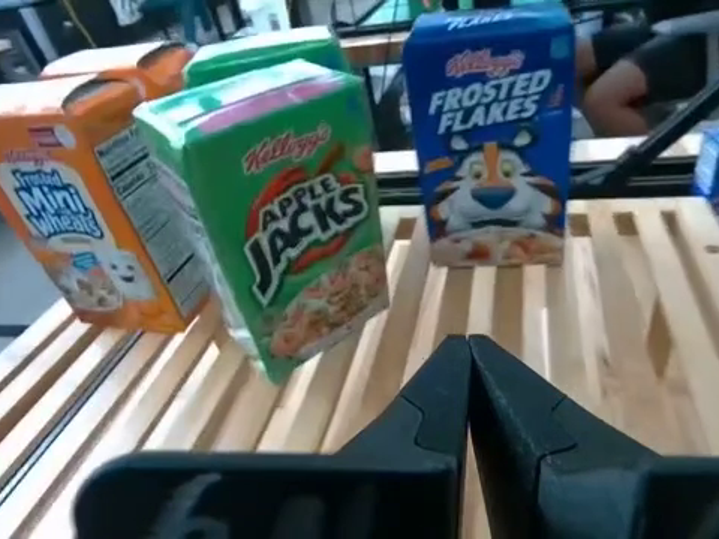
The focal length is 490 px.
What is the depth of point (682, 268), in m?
0.250
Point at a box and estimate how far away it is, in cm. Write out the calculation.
Position in the image: (312, 225)
Edges: (239, 76), (330, 347)
Apparent span = sqrt((330 - 239)^2 + (347 - 76)^2) = 286 px
Physical span: about 12.6 cm
Distance from the camera = focal length * physical span / apparent span = 490 * 12.6 / 286 = 21.6 cm
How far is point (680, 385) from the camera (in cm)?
19.4
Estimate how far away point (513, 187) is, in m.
0.239
